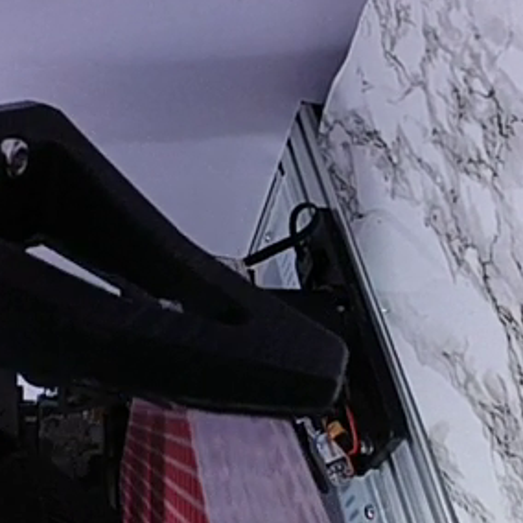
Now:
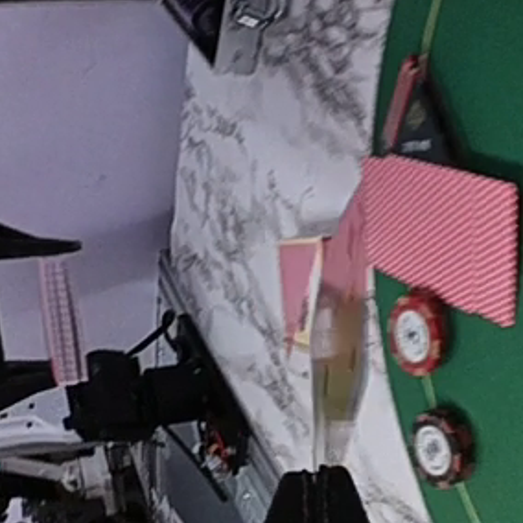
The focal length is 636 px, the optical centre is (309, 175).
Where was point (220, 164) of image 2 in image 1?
[478, 8]
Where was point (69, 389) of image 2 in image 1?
hidden
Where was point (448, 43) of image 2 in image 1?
out of view
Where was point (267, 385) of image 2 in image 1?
[481, 402]
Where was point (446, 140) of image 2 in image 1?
out of view
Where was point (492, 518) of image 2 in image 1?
out of view
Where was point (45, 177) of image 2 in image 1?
out of view
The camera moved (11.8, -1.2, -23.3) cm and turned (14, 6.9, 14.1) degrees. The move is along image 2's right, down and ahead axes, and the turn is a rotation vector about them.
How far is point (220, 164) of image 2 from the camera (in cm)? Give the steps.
Match in image 1: (478, 8)
Lens distortion: too large to triangulate
Estimated depth ≈ 58.3 cm
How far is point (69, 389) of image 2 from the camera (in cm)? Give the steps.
Match in image 1: hidden, so can't triangulate
Estimated depth ≈ 54.8 cm
